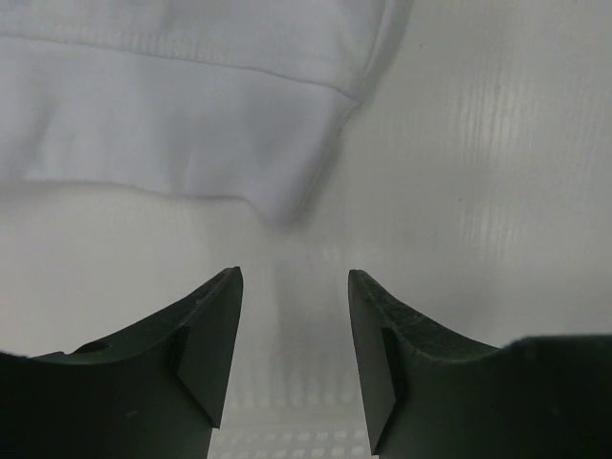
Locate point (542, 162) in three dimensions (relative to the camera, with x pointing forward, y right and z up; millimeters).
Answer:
(158, 100, 31)

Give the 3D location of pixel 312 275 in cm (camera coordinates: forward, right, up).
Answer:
(19.3, 0.2, -2.1)

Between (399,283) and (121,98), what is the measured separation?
0.525 feet

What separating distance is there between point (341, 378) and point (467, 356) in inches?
6.22

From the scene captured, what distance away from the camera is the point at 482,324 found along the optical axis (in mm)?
190

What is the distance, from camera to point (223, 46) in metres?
0.159

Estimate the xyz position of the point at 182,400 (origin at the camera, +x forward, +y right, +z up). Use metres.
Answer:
(0.081, -0.027, -0.036)

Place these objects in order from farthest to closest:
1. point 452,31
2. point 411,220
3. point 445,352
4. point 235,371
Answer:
point 235,371 → point 411,220 → point 452,31 → point 445,352

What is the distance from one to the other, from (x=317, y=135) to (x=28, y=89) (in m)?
0.142

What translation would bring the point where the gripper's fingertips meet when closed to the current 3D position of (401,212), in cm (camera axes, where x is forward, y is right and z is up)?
(2.6, 4.9, 2.7)

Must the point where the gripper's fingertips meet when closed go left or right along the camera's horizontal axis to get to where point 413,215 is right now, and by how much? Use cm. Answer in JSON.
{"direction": "right", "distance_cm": 5.5}

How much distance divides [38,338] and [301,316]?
0.174 m

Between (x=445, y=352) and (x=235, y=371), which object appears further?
(x=235, y=371)

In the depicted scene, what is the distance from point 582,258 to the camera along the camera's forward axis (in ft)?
0.561

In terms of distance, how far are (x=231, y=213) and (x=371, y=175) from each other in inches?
2.80

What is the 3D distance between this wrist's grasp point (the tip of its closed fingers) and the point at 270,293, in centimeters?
5.6

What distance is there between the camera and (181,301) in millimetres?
106

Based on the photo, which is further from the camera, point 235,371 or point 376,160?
point 235,371

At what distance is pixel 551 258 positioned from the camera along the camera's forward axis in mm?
173

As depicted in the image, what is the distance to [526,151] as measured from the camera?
15.8cm

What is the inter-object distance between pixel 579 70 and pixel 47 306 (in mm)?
298

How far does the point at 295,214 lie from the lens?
0.183m

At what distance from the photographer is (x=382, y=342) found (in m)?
0.081

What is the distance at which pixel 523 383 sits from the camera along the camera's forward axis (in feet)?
0.113

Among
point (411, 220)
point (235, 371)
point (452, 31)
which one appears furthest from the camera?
point (235, 371)

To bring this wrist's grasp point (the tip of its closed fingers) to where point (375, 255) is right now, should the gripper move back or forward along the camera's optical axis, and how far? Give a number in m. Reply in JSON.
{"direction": "forward", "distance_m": 0.035}

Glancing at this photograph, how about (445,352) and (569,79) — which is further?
(569,79)
